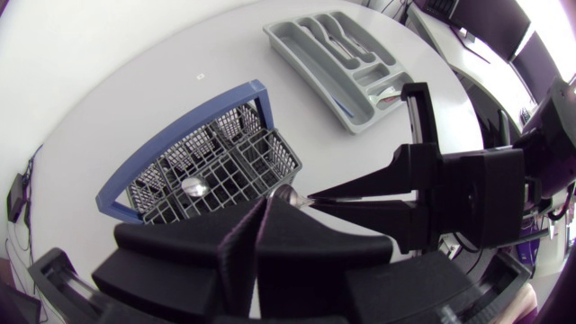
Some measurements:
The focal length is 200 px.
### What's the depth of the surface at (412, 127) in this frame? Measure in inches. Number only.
5.1

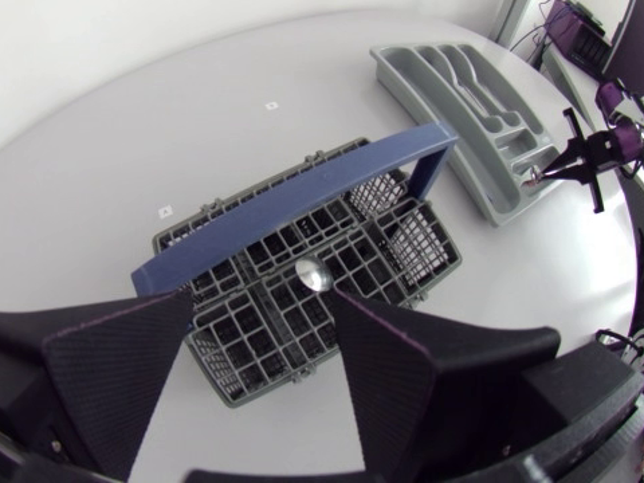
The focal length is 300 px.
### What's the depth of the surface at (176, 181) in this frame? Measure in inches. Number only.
14.8

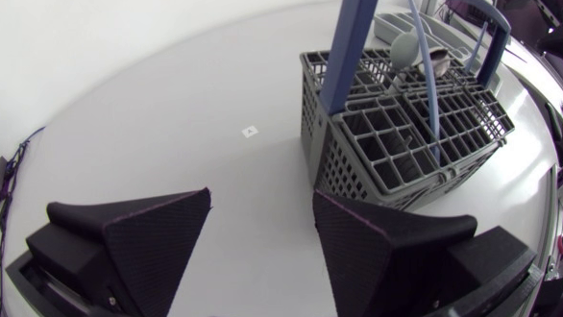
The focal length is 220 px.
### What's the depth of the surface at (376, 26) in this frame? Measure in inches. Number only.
16.7

